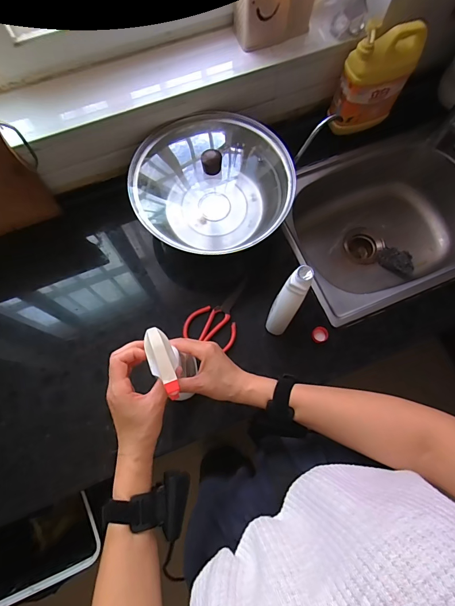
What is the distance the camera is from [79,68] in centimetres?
66.4

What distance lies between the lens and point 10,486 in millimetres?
622

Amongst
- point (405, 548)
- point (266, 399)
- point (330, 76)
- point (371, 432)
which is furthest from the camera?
point (330, 76)

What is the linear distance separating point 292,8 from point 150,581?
0.907 meters

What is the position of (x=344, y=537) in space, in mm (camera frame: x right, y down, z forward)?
(81, 161, 230)

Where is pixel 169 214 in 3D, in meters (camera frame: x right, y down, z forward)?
(-0.128, -0.194, 0.738)

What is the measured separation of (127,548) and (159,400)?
14.7cm

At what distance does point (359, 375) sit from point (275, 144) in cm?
49.3

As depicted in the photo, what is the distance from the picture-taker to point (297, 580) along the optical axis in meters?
0.232

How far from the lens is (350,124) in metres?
0.763

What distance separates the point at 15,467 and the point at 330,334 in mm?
657

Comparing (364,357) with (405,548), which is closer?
(405,548)

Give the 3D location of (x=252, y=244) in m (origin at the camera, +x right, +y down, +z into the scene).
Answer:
(0.047, -0.110, 0.633)

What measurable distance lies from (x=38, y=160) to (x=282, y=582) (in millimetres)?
759

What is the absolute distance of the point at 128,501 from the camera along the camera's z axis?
36.0cm

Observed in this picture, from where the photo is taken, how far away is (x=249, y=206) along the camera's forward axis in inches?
29.26

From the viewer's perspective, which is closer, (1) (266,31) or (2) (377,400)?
(2) (377,400)

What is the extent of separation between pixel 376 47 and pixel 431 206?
1.411ft

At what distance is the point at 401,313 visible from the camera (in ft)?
2.331

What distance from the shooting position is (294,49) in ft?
2.295

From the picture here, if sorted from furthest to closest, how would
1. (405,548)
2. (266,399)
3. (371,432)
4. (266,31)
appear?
(266,31)
(266,399)
(371,432)
(405,548)

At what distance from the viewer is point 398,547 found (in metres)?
0.194

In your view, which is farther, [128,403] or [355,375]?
[355,375]
